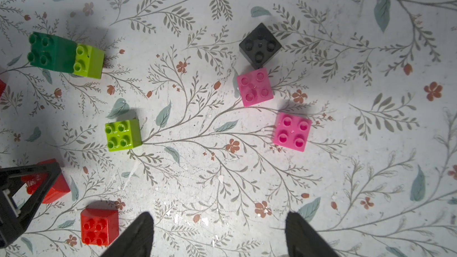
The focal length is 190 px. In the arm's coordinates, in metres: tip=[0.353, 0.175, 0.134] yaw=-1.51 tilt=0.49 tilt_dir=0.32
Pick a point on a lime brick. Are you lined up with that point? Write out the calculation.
Lime brick: pixel (122, 135)
Where the gripper would land: (237, 165)
Gap right in the picture ~ -0.131 m
Gap up in the picture ~ 0.031 m
Picture right, in the arm's axes = (cos(yaw), sin(yaw)) = (cos(-1.51), sin(-1.51)) = (0.061, -0.998)
Picture up, in the arm's axes = (-sin(yaw), cos(yaw)) = (0.998, 0.061)
Move = gap right * picture right + gap up * picture up = -0.131 * (0.061, -0.998) + 0.031 * (0.998, 0.061) = (0.023, 0.133) m
Goal = tip + move = (0.353, 0.175) + (0.023, 0.133) = (0.376, 0.308) m
Length of the move = sqrt(0.023**2 + 0.133**2) = 0.135 m
Lined up (within 0.02 m)? 0.135 >= 0.02, so no
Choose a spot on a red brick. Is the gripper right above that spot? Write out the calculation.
Red brick: pixel (99, 225)
Where the gripper would land: (237, 165)
Gap right in the picture ~ -0.161 m
Gap up in the picture ~ -0.070 m
Picture right, in the arm's axes = (cos(yaw), sin(yaw)) = (cos(-1.51), sin(-1.51)) = (0.061, -0.998)
Picture up, in the arm's axes = (-sin(yaw), cos(yaw)) = (0.998, 0.061)
Move = gap right * picture right + gap up * picture up = -0.161 * (0.061, -0.998) + (-0.070) * (0.998, 0.061) = (-0.080, 0.156) m
Goal = tip + move = (0.353, 0.175) + (-0.080, 0.156) = (0.273, 0.331) m
Length of the move = sqrt((-0.080)**2 + 0.156**2) = 0.175 m
Lined up (within 0.02 m)? 0.175 >= 0.02, so no
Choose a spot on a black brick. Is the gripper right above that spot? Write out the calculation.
Black brick: pixel (260, 45)
Where the gripper would land: (237, 165)
Gap right in the picture ~ 0.024 m
Gap up in the picture ~ 0.120 m
Picture right, in the arm's axes = (cos(yaw), sin(yaw)) = (cos(-1.51), sin(-1.51)) = (0.061, -0.998)
Picture up, in the arm's axes = (-sin(yaw), cos(yaw)) = (0.998, 0.061)
Move = gap right * picture right + gap up * picture up = 0.024 * (0.061, -0.998) + 0.120 * (0.998, 0.061) = (0.121, -0.017) m
Goal = tip + move = (0.353, 0.175) + (0.121, -0.017) = (0.474, 0.158) m
Length of the move = sqrt(0.121**2 + (-0.017)**2) = 0.122 m
Lined up (within 0.02 m)? 0.122 >= 0.02, so no
